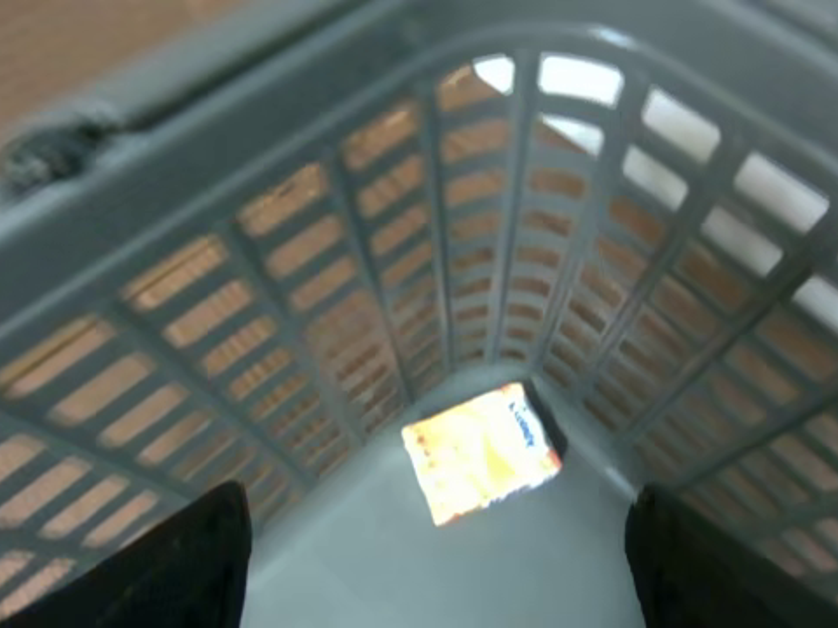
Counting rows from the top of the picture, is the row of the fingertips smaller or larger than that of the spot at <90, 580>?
The row number is smaller for the fingertips.
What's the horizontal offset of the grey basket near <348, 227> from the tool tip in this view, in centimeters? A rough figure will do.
Something like 3 centimeters to the left.
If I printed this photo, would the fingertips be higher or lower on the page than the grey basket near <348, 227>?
In the photo, the fingertips appear lower than the grey basket near <348, 227>.
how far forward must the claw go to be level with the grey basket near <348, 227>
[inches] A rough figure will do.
The grey basket near <348, 227> is 5 inches ahead.
